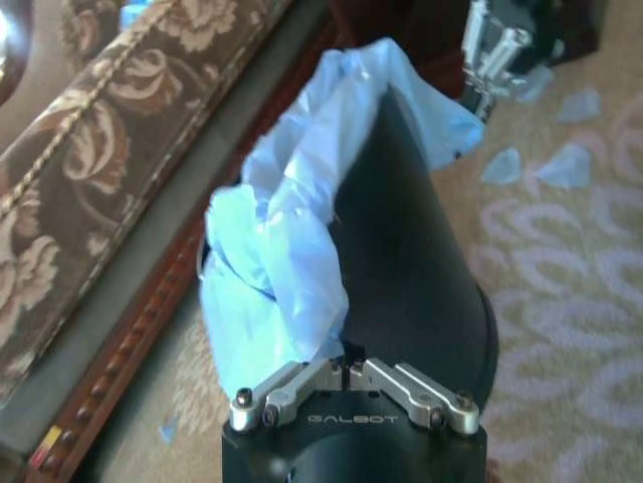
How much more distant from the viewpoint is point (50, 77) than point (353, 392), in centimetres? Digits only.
122.0
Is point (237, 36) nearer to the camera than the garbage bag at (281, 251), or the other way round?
garbage bag at (281, 251)
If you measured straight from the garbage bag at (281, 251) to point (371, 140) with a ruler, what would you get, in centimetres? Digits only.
10.1
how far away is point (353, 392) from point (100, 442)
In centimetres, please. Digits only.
99.4
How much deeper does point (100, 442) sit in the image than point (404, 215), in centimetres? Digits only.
59.3
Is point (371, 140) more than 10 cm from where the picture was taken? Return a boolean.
True
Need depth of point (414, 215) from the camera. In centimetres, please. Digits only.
27.0
